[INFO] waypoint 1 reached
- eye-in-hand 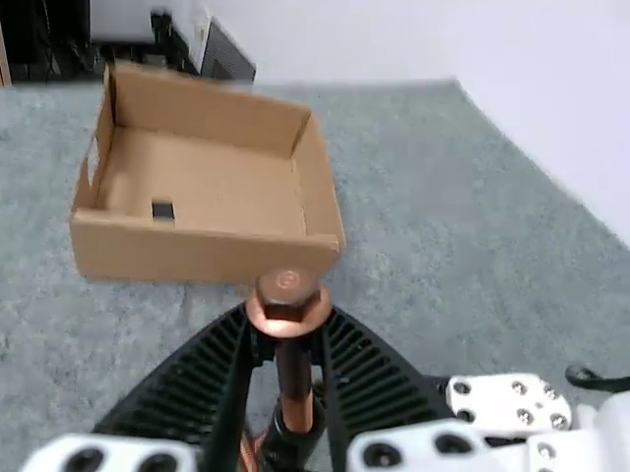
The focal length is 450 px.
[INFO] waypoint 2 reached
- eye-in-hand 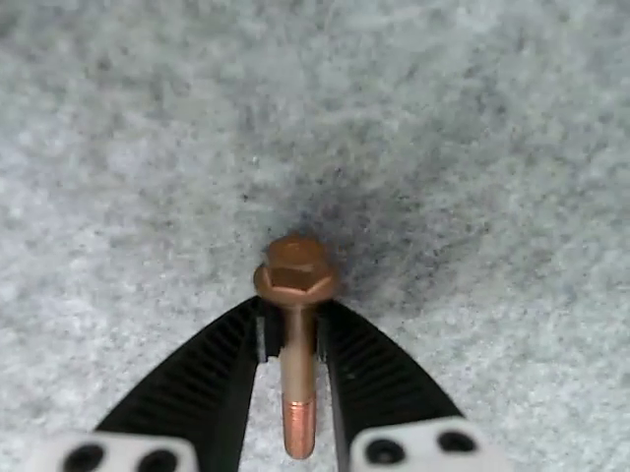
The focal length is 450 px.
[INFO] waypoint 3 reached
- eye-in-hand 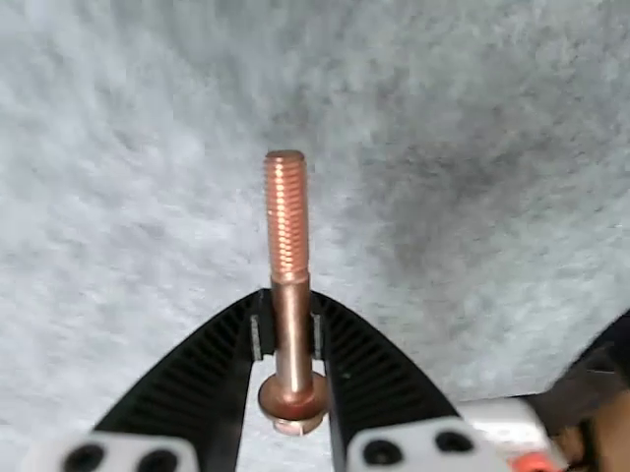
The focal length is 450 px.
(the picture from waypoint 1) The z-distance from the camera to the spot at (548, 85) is 61.8 cm.
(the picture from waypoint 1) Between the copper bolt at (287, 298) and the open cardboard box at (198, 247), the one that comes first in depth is the copper bolt.
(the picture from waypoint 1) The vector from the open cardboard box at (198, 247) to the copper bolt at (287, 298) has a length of 21.4 cm.
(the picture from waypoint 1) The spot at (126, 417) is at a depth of 8.2 cm.
